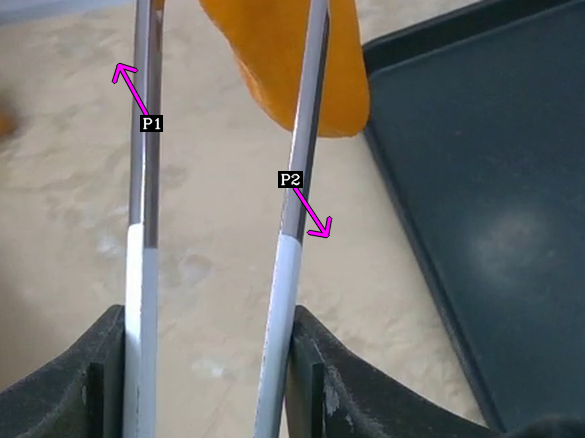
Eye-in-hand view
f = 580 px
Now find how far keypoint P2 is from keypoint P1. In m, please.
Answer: 0.248
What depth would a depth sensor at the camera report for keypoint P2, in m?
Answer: 0.454
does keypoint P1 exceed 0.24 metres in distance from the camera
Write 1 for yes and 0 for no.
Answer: 1
